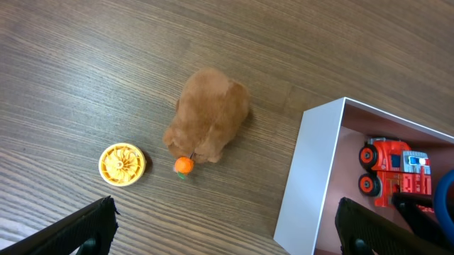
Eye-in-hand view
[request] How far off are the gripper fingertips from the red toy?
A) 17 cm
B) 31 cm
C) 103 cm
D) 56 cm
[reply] B
